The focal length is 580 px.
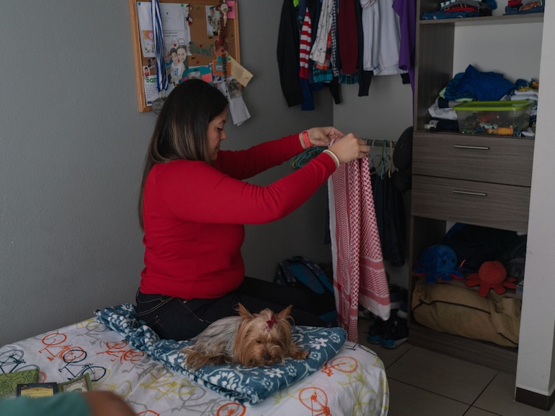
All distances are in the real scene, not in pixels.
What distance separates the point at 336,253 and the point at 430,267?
0.79 m

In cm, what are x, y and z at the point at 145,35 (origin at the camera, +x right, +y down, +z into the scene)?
(-58, -77, 257)

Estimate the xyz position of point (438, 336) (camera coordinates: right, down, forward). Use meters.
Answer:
(0.82, 0.65, 2.92)

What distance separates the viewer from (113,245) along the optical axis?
102 inches

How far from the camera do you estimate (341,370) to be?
1732 mm

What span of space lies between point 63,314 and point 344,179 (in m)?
1.29

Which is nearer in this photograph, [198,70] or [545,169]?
[545,169]

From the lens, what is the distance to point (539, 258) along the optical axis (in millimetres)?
2284

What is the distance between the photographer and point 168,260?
6.53ft

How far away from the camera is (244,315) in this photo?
5.58 ft

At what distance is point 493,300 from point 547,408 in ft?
1.71

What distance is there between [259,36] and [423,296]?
5.29ft

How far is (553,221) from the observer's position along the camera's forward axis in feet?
7.29

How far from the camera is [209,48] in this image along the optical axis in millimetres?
2858

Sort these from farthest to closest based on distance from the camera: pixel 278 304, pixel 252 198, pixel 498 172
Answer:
1. pixel 498 172
2. pixel 278 304
3. pixel 252 198

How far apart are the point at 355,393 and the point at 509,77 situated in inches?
75.9

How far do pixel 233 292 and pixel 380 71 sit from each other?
5.24 feet

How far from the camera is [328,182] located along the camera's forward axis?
2342 mm

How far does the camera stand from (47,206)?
232 centimetres

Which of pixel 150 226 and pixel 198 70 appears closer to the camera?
pixel 150 226

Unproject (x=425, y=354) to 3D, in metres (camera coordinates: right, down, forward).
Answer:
(0.75, 0.74, 2.94)

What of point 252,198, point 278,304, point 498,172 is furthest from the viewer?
point 498,172

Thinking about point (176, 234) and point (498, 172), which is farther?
point (498, 172)
